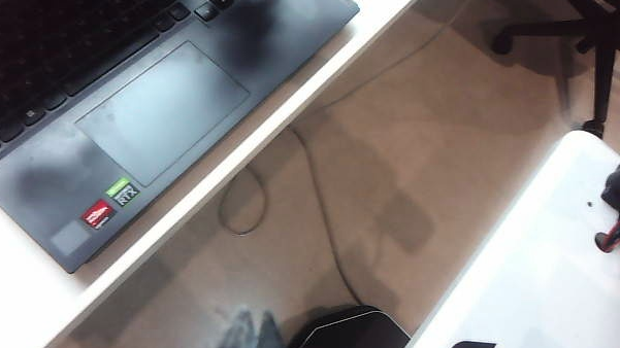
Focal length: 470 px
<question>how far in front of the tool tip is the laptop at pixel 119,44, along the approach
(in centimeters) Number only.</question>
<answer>32.4</answer>
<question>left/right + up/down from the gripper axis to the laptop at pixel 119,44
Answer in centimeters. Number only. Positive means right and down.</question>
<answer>(-14.7, 4.3)</answer>
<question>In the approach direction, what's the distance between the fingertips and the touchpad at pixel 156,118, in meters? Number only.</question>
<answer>0.275</answer>
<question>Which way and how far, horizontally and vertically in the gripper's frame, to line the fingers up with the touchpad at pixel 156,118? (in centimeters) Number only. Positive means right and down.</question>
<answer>(-10.9, 8.9)</answer>
